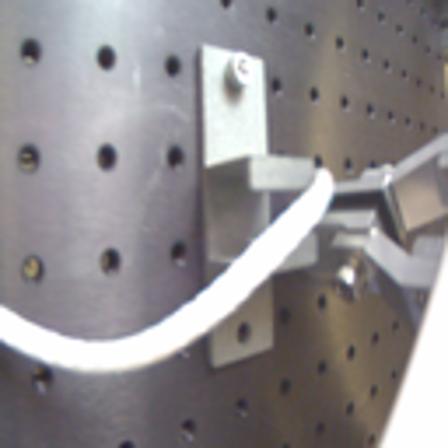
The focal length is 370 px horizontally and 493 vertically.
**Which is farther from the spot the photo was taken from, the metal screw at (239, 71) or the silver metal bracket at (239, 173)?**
The metal screw

